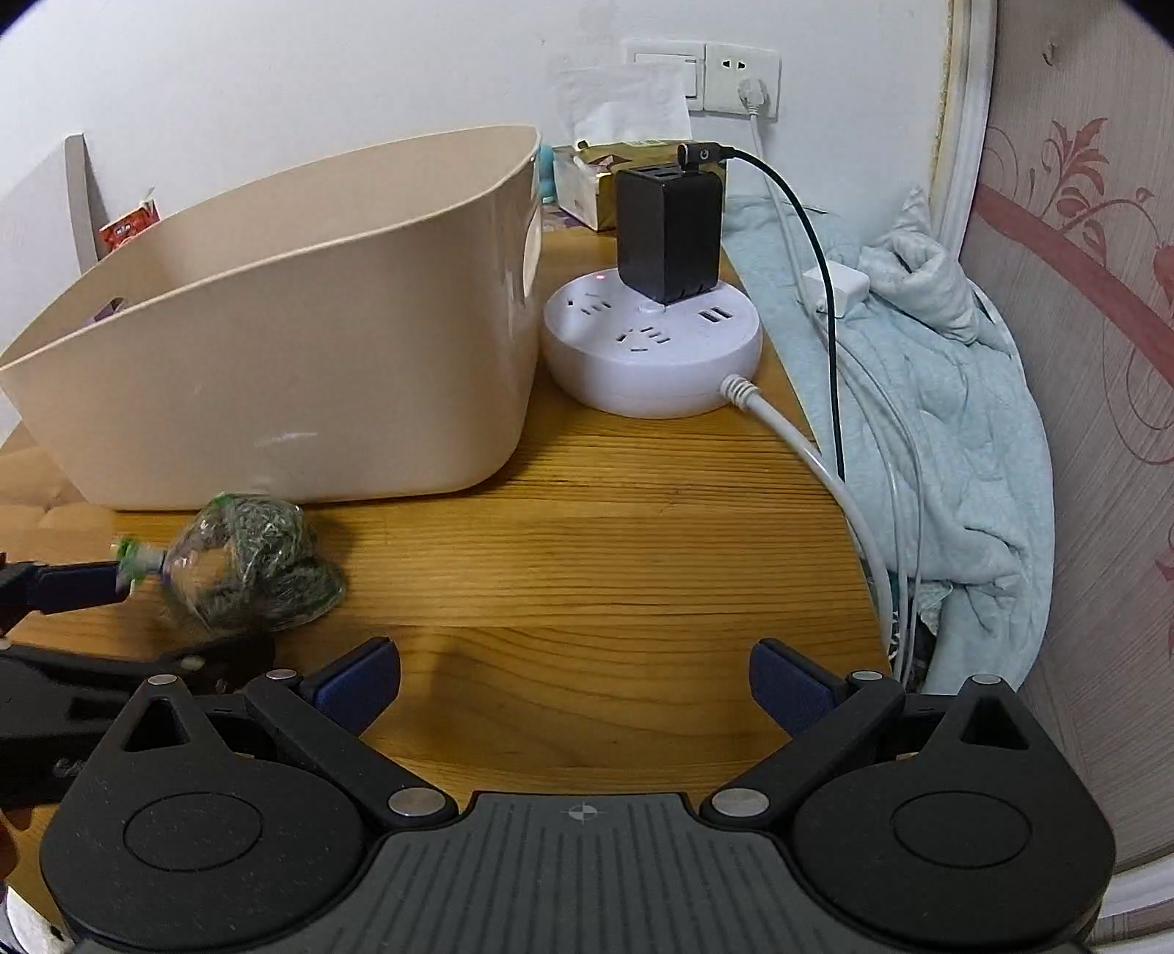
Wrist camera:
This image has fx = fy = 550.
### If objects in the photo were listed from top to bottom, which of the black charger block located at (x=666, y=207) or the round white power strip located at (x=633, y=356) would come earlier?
the black charger block

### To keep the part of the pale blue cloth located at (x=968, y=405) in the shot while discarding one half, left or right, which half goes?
left

